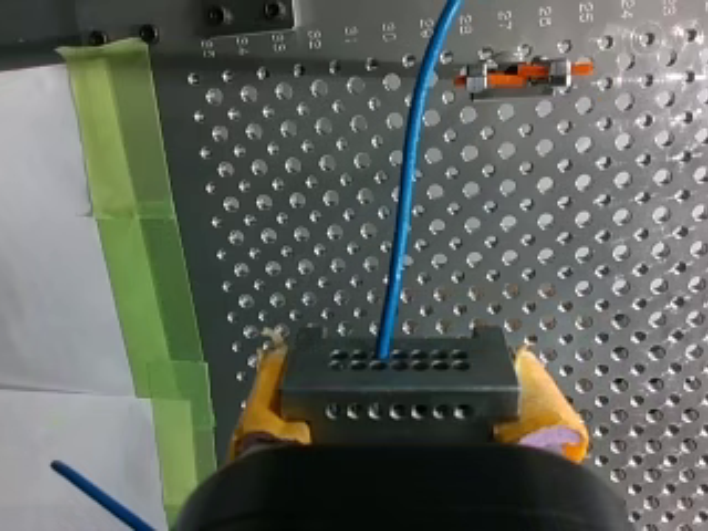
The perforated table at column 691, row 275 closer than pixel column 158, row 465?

Yep

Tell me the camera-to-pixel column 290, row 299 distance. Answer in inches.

Approximately 15.9 in.

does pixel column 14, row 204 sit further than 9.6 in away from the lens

Yep

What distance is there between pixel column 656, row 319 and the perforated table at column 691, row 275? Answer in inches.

Around 1.2 in, point to point.

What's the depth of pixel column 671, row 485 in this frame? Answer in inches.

The depth is 15.6 in.

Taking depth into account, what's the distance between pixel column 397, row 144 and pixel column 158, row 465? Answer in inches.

Looks like 10.7 in.

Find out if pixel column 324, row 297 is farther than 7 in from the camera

Yep

